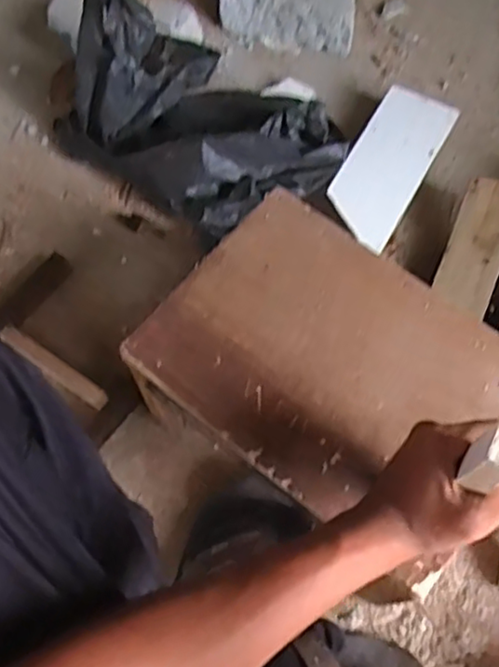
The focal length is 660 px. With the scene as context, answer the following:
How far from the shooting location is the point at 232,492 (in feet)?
2.247

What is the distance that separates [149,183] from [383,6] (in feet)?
1.666

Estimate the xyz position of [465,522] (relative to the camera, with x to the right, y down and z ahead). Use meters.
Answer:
(0.132, 0.115, 0.403)

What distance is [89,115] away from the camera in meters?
0.874

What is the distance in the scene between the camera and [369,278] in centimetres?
60.2

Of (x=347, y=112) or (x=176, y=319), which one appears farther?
(x=347, y=112)

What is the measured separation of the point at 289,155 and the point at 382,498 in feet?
1.656

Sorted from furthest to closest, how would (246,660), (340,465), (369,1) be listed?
1. (369,1)
2. (340,465)
3. (246,660)

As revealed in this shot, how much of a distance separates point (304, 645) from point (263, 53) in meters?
0.840

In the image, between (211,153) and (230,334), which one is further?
(211,153)

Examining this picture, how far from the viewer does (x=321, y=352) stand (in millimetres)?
573

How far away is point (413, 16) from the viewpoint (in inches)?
41.75

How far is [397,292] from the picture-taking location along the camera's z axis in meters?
0.599

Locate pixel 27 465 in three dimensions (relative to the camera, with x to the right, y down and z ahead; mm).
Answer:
(-124, 74, 365)

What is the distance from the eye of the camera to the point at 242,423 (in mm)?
554

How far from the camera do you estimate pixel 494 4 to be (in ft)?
3.507

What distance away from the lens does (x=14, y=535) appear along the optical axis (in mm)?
347

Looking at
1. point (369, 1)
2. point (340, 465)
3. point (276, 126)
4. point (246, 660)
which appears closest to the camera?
point (246, 660)

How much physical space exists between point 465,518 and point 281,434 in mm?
181

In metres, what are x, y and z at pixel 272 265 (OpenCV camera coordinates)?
(0.021, -0.061, 0.607)

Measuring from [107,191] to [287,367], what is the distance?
481 mm

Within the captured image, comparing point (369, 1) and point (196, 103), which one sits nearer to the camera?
point (196, 103)

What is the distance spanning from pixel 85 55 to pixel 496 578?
76.8 centimetres
